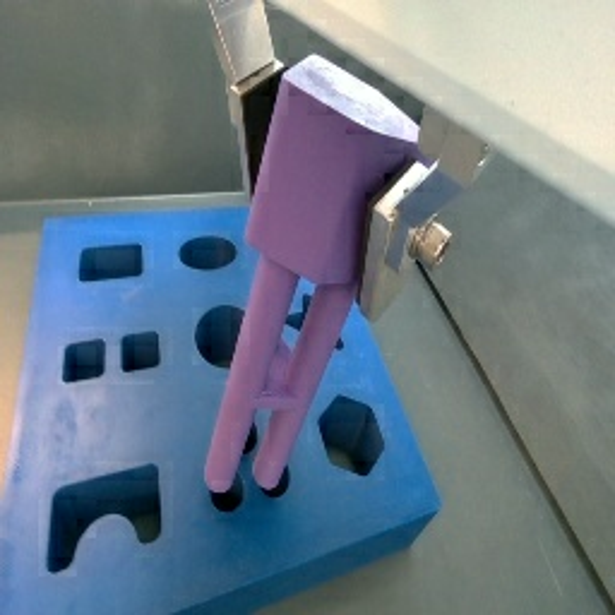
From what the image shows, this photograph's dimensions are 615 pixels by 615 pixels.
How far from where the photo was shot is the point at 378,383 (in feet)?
0.860

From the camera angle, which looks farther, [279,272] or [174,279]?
[174,279]

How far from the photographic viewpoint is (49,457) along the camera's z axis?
0.644 feet

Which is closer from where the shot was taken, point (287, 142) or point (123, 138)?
point (287, 142)

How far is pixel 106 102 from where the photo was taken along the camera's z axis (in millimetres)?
354

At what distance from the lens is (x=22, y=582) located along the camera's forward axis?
16.6 cm

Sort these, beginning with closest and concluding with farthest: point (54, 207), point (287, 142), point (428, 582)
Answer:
point (287, 142), point (428, 582), point (54, 207)

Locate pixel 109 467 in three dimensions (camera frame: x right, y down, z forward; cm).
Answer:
(-10.2, 6.4, 19.9)

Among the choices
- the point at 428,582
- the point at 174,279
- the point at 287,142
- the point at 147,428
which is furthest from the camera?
the point at 174,279

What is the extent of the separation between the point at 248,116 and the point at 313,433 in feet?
0.492

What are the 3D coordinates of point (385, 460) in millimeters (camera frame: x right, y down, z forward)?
(53, 71, 232)

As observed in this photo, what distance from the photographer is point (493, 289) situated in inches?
14.22

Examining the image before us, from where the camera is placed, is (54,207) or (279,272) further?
(54,207)

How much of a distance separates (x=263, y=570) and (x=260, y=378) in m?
0.085

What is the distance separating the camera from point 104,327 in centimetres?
24.5

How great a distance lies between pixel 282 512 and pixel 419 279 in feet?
0.896

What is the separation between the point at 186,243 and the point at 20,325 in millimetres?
136

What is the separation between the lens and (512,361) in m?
0.333

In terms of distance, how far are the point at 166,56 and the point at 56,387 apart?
0.258 m

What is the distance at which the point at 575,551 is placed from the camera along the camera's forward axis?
275 mm

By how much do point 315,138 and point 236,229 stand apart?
222 mm

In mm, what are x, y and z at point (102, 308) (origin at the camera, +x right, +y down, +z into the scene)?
(-135, 1, 253)

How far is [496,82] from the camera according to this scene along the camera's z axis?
6.6 centimetres
